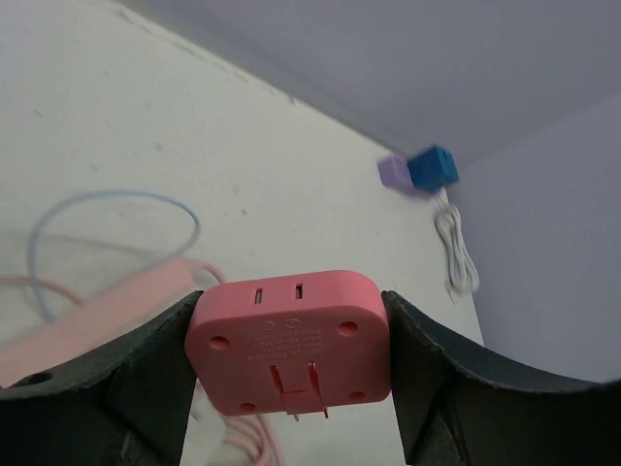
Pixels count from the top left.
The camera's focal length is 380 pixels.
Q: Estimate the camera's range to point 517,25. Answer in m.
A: 0.521 meters
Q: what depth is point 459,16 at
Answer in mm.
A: 498 millimeters
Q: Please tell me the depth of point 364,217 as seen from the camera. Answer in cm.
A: 57.7 centimeters
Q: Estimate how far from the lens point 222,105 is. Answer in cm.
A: 44.8 centimeters
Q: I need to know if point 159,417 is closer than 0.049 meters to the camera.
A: No
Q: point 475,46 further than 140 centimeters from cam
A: No
